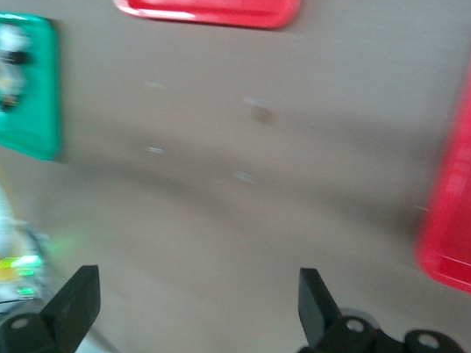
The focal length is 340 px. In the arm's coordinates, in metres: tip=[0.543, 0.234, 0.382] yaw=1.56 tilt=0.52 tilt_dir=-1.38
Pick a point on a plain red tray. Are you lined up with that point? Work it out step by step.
Plain red tray: pixel (461, 238)
Going straight down, the gripper lands at: (346, 141)
Offset right in the image: about 0.155 m
Offset up in the image: about -0.117 m
Image right, in the arm's axes = (cos(yaw), sin(yaw)) = (cos(1.56), sin(1.56)) = (0.011, 1.000)
Image up, in the arm's axes = (-sin(yaw), cos(yaw)) = (-1.000, 0.011)
Move = offset right * image right + offset up * image up = 0.155 * (0.011, 1.000) + (-0.117) * (-1.000, 0.011) = (0.119, 0.154) m
New position = tip + move = (0.543, 0.234) + (0.119, 0.154) = (0.662, 0.388) m
Distance to move = sqrt(0.119^2 + 0.154^2) = 0.195 m
Lined up (within 0.02 m)? 0.195 >= 0.02, so no
